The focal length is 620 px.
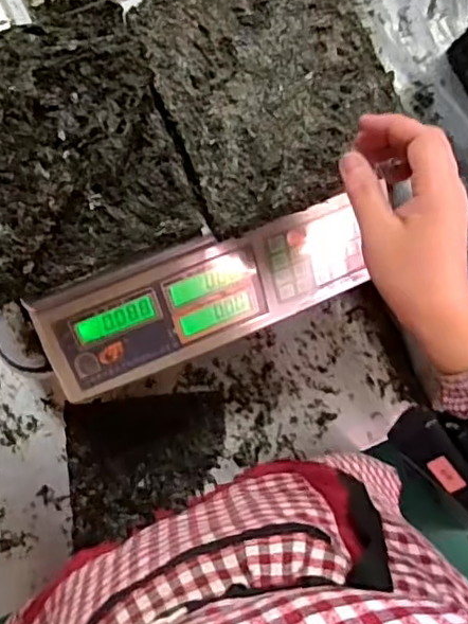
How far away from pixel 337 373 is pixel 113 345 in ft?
1.043

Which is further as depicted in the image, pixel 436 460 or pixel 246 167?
pixel 246 167

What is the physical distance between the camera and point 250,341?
745 mm

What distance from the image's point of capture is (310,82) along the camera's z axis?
1.590 feet

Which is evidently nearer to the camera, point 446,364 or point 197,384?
point 446,364

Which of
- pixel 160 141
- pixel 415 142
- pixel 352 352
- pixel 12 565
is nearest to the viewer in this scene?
pixel 415 142

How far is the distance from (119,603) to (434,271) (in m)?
0.283

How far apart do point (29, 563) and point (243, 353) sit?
0.325 m

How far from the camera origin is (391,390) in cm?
75.8

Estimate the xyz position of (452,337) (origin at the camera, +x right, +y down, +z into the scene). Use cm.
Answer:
(13.3, 1.3, 40.3)

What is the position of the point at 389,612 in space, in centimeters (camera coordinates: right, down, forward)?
(6.2, 12.2, 27.7)

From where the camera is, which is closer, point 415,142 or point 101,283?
point 415,142

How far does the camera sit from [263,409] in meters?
0.738

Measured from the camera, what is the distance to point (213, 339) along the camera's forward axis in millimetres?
570

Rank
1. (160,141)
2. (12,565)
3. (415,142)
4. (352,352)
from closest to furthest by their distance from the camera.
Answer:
(415,142) < (160,141) < (12,565) < (352,352)

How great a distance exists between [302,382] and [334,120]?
35.1 centimetres

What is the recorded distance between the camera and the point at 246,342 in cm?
74.4

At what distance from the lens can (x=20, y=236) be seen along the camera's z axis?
0.411 meters

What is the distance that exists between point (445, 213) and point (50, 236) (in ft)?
0.863

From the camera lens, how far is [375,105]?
0.489 meters

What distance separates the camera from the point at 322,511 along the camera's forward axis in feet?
1.542

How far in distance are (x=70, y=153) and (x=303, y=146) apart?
0.178m

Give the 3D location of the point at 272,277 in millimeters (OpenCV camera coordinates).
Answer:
(33, -33, 558)
